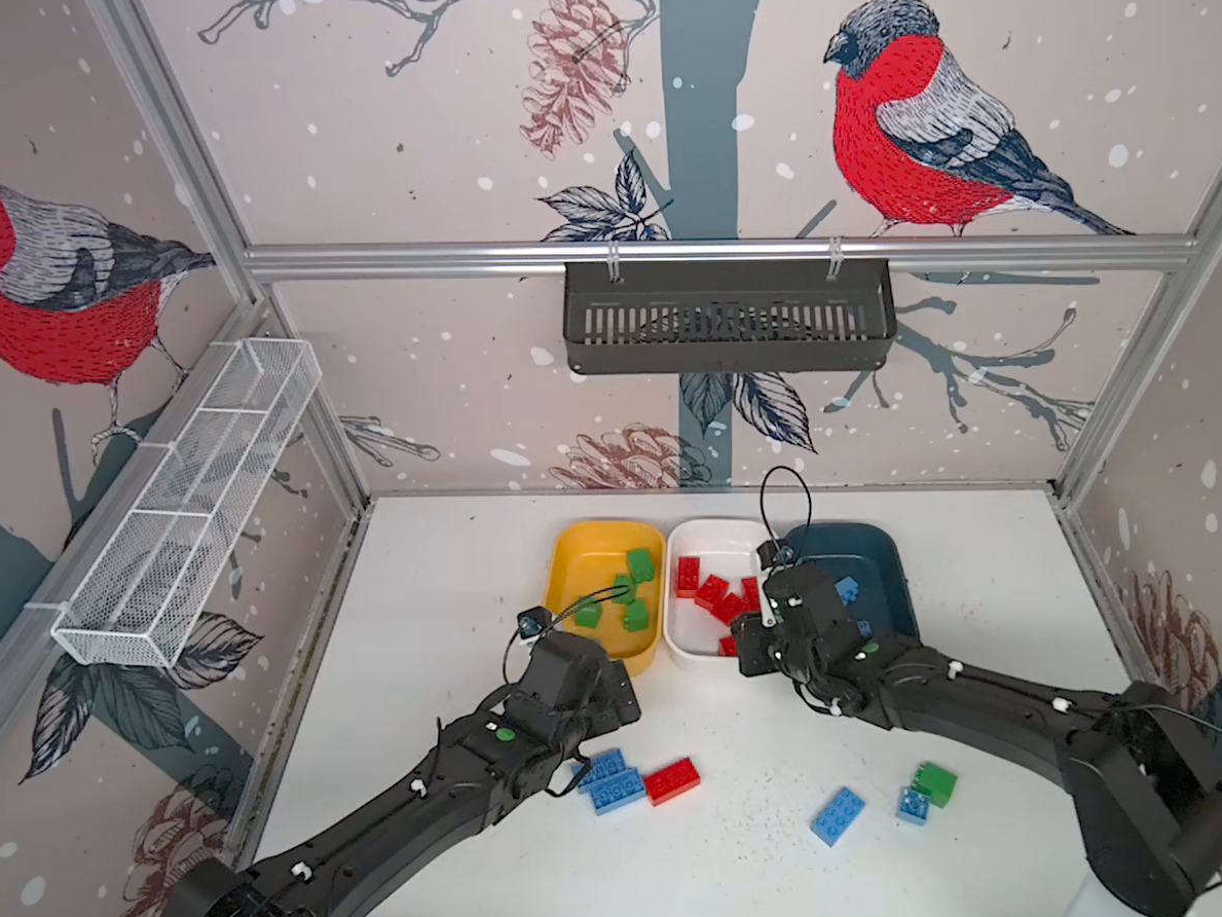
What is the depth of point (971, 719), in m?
0.57
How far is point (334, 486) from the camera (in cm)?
122.3
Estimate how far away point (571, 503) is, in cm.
125.4
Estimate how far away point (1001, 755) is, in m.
0.56
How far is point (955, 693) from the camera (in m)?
0.59
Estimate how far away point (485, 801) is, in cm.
56.3
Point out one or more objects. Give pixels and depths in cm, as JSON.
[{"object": "red lego", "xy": [679, 777], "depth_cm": 90.8}, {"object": "green lego", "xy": [938, 784], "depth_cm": 88.9}]
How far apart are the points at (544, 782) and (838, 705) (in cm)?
26.8
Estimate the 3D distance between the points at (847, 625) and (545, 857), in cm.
44.7
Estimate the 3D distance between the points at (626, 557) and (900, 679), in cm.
57.2
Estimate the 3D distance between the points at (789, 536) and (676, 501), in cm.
24.4
